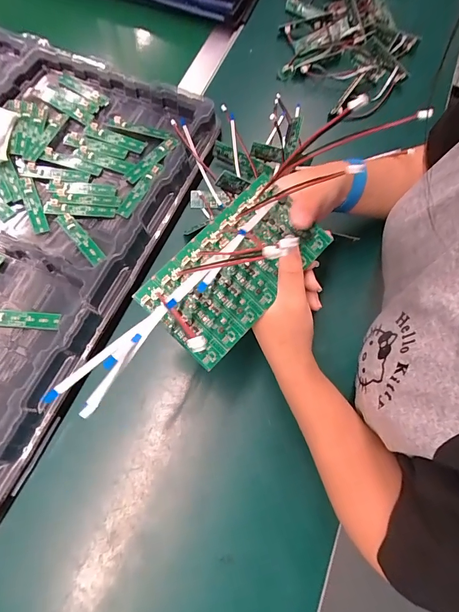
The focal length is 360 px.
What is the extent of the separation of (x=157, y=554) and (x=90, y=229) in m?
0.347

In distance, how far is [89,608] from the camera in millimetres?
320

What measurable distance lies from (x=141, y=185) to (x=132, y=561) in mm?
399

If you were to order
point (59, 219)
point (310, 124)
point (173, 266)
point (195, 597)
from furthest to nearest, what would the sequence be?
point (310, 124) > point (59, 219) > point (195, 597) > point (173, 266)

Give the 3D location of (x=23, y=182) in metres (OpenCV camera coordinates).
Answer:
(-0.250, -0.149, 0.432)

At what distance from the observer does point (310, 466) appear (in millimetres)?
367

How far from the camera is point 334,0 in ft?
1.943

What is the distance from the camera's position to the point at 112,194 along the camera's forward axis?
0.432m

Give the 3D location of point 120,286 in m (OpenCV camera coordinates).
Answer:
(-0.121, -0.021, 0.396)

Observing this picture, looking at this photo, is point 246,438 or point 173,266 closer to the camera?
point 173,266

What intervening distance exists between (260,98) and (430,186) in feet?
1.346

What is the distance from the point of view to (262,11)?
2.064 ft

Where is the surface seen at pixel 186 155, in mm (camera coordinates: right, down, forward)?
(-54, -186, 441)

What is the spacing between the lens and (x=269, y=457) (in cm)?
37.2

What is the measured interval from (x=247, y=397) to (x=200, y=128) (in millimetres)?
344

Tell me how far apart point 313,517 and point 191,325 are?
0.232 m

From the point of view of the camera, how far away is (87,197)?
42.9cm

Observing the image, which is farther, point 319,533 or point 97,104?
point 97,104

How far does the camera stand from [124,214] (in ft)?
1.385

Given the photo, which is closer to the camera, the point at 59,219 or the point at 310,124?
the point at 59,219

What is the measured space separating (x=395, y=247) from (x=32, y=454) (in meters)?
0.409

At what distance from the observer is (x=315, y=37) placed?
543mm

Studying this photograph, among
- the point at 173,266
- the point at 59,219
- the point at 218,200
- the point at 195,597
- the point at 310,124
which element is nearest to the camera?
the point at 173,266
